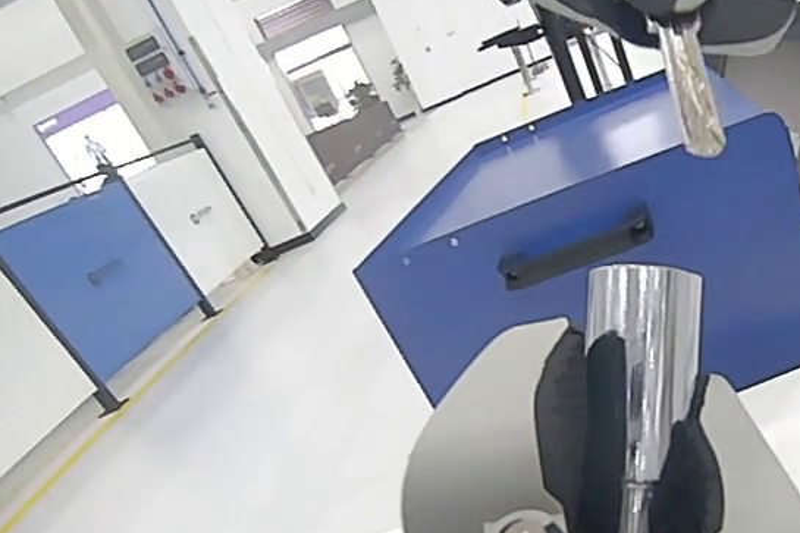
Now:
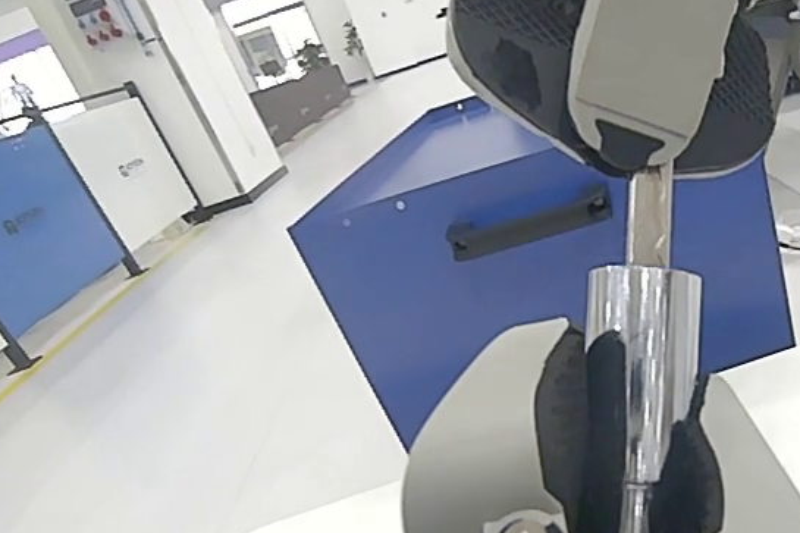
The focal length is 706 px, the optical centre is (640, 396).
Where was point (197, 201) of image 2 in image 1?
[263, 243]
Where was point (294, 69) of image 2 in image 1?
[346, 109]
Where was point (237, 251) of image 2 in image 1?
[303, 288]
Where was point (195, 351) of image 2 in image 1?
[269, 385]
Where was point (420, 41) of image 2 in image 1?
[464, 72]
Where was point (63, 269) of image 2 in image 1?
[144, 315]
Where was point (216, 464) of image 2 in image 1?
[294, 492]
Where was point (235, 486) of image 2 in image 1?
[313, 512]
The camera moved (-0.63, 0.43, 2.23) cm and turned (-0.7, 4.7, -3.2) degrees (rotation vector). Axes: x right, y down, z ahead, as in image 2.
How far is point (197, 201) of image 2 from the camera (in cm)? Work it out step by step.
Same point in image 1: (263, 243)
Lens distortion: too large to triangulate
Depth by eye ≈ 572.5 cm
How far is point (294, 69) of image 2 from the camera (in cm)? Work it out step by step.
Same point in image 1: (346, 109)
Lens distortion: too large to triangulate
Depth by eye ≈ 638.8 cm
